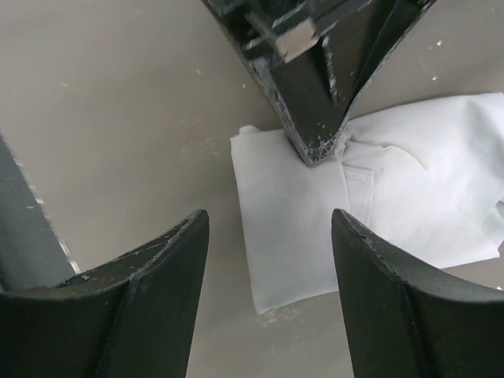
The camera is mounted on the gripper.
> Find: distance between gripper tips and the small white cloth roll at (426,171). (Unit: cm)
approx 10.1 centimetres
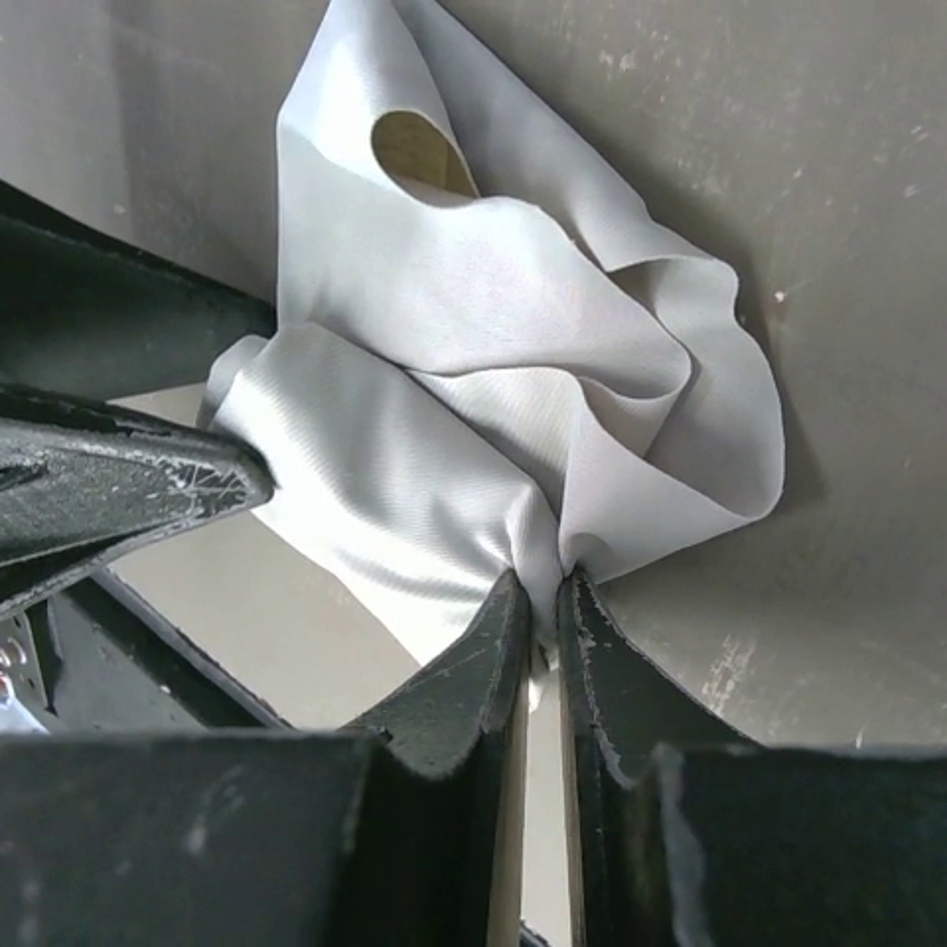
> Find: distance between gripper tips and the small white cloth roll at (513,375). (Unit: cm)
approx 4.4 centimetres
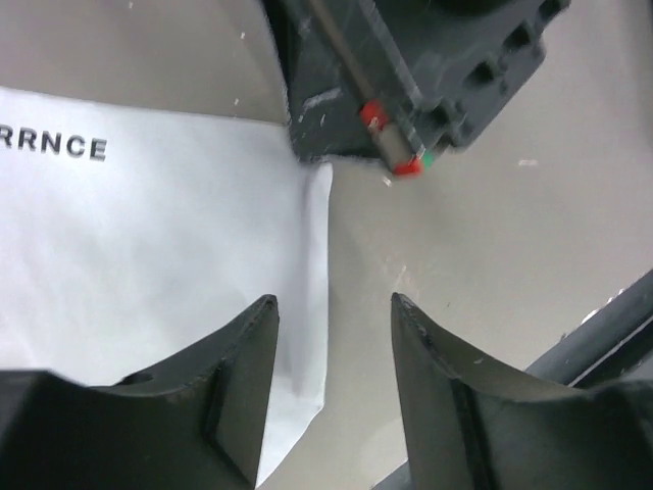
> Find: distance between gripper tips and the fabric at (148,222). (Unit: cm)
approx 8.5 centimetres
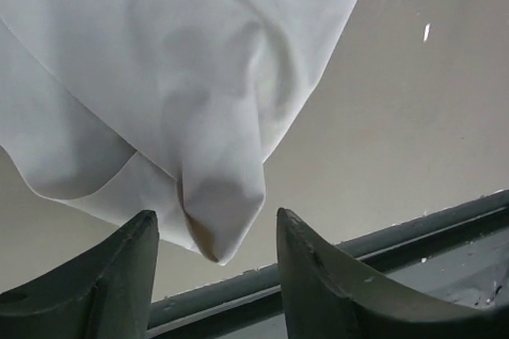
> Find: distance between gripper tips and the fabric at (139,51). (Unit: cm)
approx 6.3 centimetres
